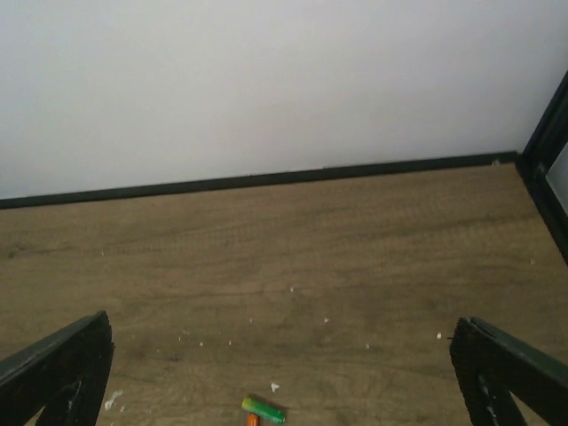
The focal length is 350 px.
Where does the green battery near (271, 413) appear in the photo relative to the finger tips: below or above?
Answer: In the photo, the green battery near (271, 413) is below the finger tips.
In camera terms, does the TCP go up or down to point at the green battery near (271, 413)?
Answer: The answer is down.
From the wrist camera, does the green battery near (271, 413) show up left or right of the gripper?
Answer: Left, I think.
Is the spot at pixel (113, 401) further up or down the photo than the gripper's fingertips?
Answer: In the photo, the spot at pixel (113, 401) appears further down.
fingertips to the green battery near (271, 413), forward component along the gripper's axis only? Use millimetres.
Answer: Looks like 142 millimetres.
